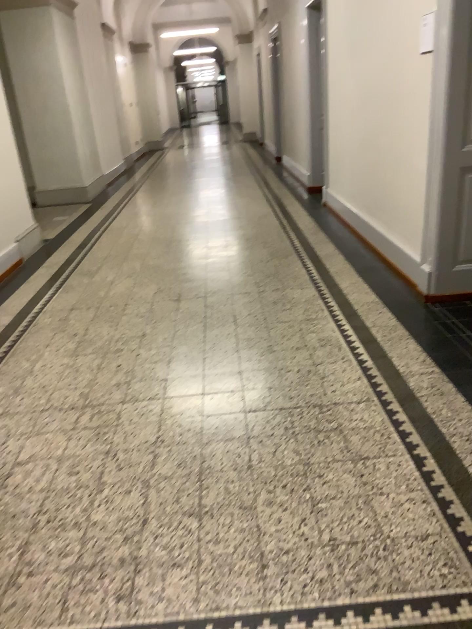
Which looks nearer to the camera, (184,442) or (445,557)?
(445,557)

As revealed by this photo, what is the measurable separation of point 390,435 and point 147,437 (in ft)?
3.47

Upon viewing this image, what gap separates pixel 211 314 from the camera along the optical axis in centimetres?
360

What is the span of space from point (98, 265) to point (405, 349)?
10.1 ft

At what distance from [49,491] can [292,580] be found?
3.37ft

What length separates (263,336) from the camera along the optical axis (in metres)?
3.21

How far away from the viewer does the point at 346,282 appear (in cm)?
395

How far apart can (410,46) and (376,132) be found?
0.87 metres

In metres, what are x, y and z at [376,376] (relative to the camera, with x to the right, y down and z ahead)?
(0.72, 0.35, 2.67)

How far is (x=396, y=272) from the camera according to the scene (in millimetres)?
4047

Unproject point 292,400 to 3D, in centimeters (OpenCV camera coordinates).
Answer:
(28, 45, 253)

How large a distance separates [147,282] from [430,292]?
7.27ft

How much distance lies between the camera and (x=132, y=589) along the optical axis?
5.26 ft

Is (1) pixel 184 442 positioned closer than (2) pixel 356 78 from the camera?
Yes

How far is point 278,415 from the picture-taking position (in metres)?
2.42

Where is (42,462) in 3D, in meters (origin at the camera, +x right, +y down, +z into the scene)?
(-0.83, 0.66, 2.24)

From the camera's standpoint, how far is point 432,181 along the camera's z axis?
314 cm

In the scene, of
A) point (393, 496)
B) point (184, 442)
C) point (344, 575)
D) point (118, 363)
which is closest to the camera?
point (344, 575)

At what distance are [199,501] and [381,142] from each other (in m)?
3.21

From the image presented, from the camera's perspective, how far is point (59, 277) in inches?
184

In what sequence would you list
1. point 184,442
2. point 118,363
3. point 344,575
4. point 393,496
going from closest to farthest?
point 344,575 → point 393,496 → point 184,442 → point 118,363

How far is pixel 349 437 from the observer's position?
222cm
